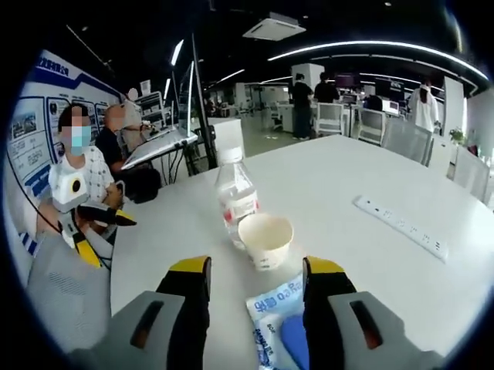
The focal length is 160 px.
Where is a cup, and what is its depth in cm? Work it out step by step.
Location: (265, 240)
Edges: (246, 250), (291, 225)
Size in pixels = √((291 − 246)² + (250 − 225)²) = 51 px
True size ≈ 6.6 cm
Distance = focal length × true size ÷ size in pixels = 160 × 6.6 ÷ 51 = 20.7 cm
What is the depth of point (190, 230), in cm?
32.7
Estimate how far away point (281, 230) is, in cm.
20.8
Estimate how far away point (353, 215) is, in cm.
30.7
